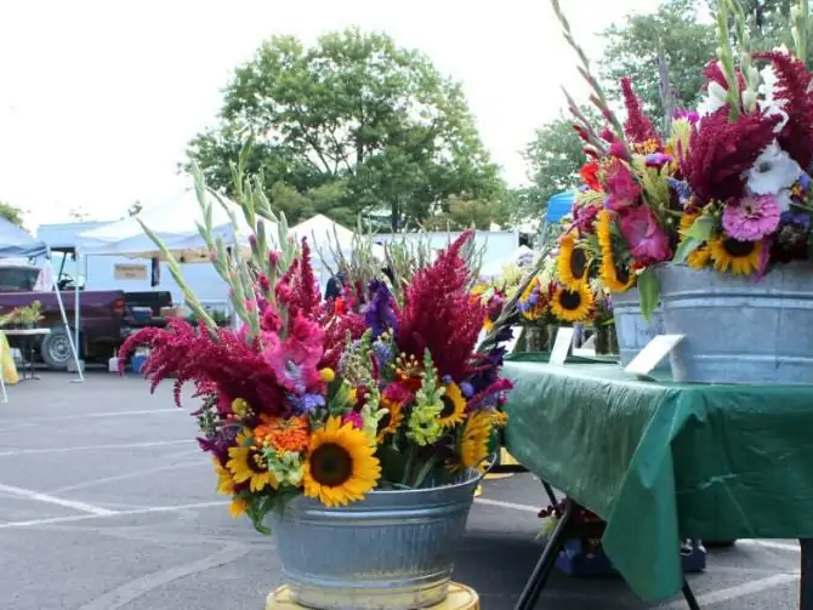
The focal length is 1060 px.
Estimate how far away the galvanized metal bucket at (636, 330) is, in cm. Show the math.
Opposite edges: (613, 294), (669, 372)
Physical size ≈ 28.1 cm
Apparent size = √((669 - 613)² + (372 - 294)²) = 96 px
Depth = focal length · physical size / apparent size = 1060 · 28.1 / 96 = 310.3 cm
